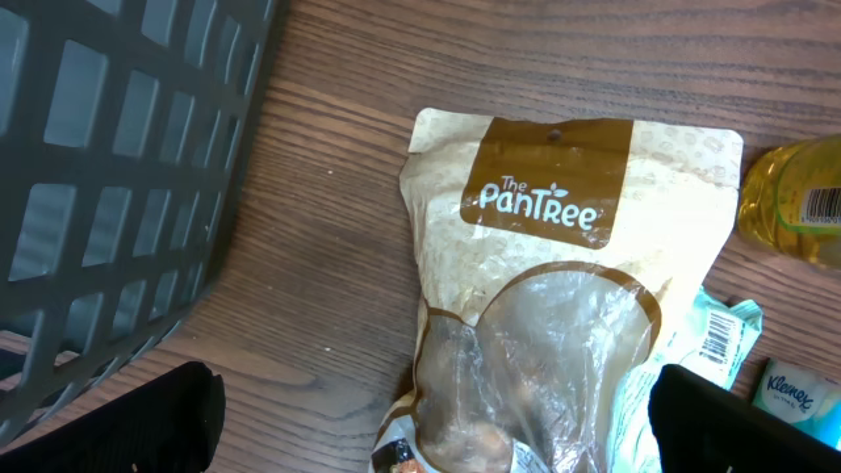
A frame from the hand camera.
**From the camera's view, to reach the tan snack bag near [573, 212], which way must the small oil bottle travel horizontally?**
left

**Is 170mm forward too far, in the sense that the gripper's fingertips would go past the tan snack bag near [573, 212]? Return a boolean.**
true

